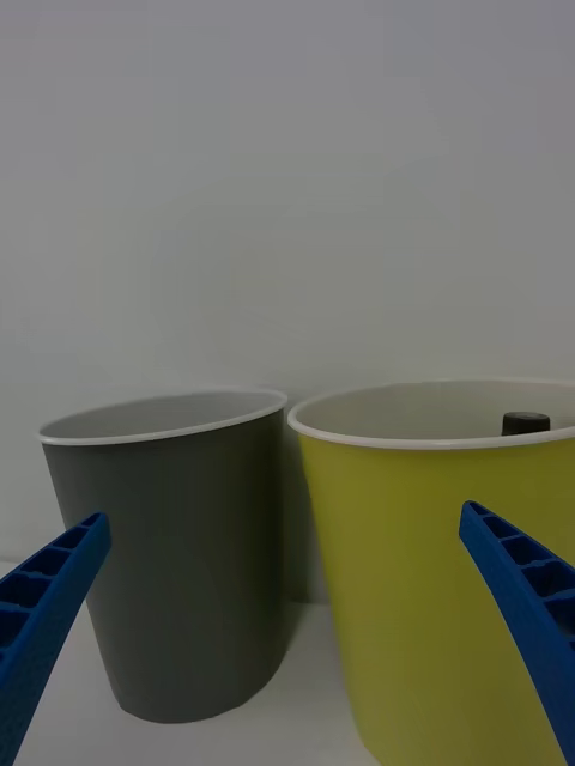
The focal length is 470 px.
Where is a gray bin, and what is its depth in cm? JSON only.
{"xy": [188, 596], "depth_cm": 33.4}
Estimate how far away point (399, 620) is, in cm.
26.3
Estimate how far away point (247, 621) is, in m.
0.36
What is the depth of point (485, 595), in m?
0.24
